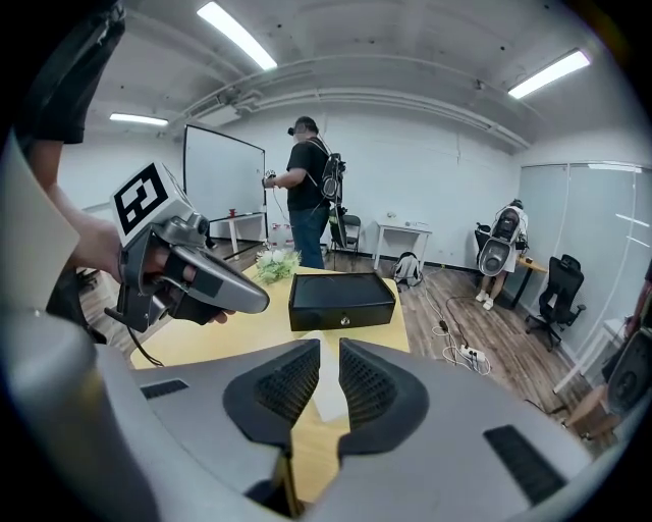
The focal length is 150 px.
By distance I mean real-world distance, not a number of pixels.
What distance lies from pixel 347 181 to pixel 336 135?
36.06 inches

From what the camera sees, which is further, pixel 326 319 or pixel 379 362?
pixel 326 319

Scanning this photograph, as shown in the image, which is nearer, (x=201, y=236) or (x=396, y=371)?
(x=396, y=371)

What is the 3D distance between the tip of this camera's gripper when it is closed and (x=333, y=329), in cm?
26.9

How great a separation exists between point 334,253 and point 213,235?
308.9cm

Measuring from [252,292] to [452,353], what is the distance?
1625 millimetres

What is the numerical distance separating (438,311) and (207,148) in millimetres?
2975

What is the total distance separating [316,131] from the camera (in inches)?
40.32

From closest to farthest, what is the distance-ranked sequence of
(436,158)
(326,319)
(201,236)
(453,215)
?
(201,236)
(326,319)
(436,158)
(453,215)

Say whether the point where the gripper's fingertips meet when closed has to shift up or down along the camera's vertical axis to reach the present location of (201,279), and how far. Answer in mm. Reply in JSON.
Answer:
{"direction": "up", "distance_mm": 38}

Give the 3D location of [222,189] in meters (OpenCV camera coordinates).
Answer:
(-1.135, -0.774, 1.342)

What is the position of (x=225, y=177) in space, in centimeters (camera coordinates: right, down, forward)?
(-111.6, -90.2, 133.7)

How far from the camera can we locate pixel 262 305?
5.90 inches

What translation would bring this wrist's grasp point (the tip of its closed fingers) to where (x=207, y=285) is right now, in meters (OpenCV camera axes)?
(-0.102, -0.032, 0.008)

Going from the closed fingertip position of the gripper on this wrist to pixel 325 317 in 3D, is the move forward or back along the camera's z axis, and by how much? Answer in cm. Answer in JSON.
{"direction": "forward", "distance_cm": 22.7}

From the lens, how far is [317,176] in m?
1.05

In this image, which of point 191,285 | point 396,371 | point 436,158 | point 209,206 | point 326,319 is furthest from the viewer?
point 436,158

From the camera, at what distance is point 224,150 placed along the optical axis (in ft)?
3.97

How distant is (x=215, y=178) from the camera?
1.22m

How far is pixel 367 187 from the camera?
2574 millimetres

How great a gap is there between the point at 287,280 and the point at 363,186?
2.60 metres

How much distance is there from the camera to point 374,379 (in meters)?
0.07

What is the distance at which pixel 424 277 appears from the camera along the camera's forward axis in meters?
2.33

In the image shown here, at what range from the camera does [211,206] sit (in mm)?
1256

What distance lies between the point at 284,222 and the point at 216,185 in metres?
1.77

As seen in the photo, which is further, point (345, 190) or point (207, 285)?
point (345, 190)

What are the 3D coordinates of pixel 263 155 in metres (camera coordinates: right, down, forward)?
(-0.936, -1.495, 1.802)
